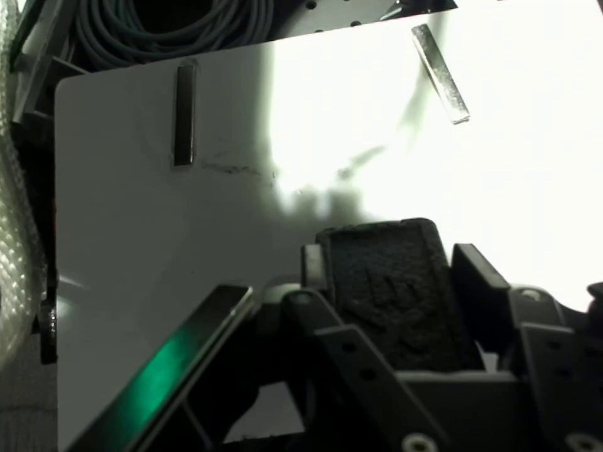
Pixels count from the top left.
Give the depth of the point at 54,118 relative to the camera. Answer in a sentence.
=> I'd say 10.9in.
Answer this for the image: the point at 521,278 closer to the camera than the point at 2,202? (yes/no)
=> Yes
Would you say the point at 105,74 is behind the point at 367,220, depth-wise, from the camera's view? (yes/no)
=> Yes
